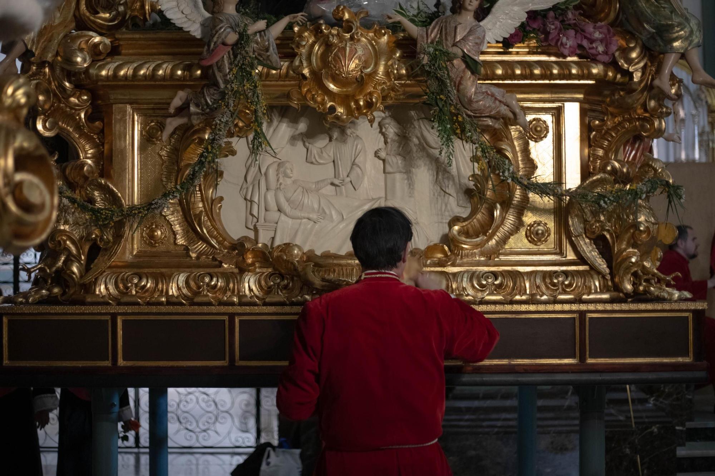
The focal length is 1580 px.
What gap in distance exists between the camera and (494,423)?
13742 millimetres

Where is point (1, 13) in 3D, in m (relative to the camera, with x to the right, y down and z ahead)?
(-0.51, -0.32, 2.27)

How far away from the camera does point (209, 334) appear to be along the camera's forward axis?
8.02 metres

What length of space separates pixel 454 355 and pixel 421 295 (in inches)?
13.5

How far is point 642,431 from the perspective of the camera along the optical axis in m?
13.2

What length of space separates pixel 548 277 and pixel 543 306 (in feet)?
0.78

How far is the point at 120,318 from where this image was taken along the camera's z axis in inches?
317

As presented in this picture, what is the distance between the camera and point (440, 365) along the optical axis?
557 centimetres

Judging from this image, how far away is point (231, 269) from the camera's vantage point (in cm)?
831

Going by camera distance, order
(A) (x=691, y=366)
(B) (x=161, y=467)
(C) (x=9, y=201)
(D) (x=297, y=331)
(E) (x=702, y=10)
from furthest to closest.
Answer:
(E) (x=702, y=10) → (B) (x=161, y=467) → (A) (x=691, y=366) → (D) (x=297, y=331) → (C) (x=9, y=201)

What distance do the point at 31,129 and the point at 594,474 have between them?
11.8ft

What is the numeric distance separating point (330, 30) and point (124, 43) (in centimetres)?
126

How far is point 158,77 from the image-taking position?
8.33 m

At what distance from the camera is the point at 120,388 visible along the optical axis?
8.38 meters

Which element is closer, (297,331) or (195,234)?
(297,331)

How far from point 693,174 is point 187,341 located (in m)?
9.43

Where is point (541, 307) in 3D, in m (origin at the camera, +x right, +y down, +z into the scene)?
(0.93, 0.35, 7.93)

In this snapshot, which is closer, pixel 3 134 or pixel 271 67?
pixel 3 134

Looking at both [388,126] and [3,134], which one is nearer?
[3,134]

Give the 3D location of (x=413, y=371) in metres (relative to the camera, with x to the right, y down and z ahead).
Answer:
(0.19, 0.46, 5.43)

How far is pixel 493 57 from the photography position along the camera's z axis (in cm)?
840

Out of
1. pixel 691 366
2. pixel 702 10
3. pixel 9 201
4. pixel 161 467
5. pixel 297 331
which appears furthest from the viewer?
pixel 702 10

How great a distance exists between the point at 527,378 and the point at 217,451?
8008 mm
